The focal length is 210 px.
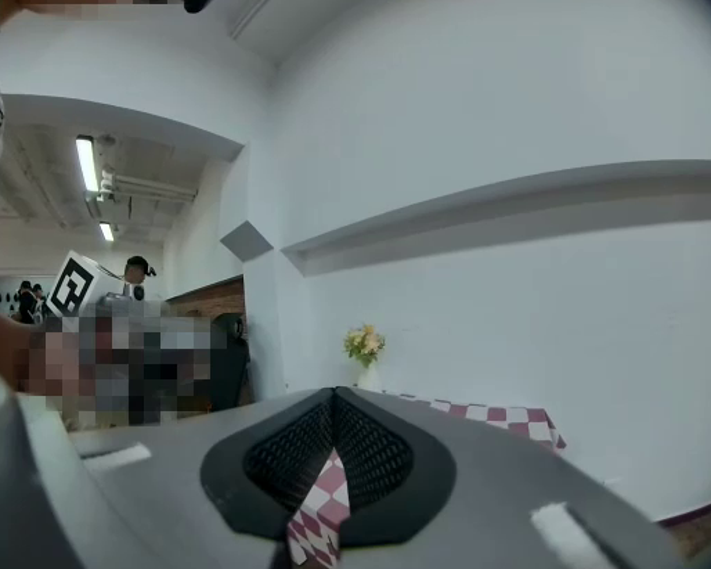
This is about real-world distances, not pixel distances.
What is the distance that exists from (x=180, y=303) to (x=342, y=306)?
13.971 ft

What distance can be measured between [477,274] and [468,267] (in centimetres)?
4.2

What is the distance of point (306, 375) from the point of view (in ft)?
3.676

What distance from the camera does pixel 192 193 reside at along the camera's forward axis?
2402mm

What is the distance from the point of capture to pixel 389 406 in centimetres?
8.8

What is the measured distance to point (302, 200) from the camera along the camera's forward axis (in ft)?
3.173

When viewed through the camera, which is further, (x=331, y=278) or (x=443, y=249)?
(x=331, y=278)

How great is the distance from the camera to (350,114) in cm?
79.6

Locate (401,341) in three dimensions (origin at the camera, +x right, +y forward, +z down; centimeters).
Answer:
(19.6, 85.2, 23.7)

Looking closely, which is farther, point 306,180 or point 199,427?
point 306,180

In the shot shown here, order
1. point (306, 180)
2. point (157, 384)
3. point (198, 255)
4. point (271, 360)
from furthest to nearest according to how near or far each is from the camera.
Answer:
point (198, 255)
point (271, 360)
point (306, 180)
point (157, 384)

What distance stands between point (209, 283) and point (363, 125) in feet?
6.654

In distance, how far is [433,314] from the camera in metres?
0.776

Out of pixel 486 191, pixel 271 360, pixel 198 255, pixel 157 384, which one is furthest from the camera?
pixel 198 255

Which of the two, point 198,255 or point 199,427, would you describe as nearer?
point 199,427

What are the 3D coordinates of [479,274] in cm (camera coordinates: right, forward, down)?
(43.4, 67.9, -3.5)

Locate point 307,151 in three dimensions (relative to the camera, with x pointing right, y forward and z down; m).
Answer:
(-0.236, 0.950, -0.682)

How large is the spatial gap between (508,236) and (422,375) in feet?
2.005

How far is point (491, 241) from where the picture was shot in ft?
2.136

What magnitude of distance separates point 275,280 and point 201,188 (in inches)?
95.98

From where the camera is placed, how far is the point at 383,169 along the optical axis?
714 millimetres

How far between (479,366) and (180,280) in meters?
4.041

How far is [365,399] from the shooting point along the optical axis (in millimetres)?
94
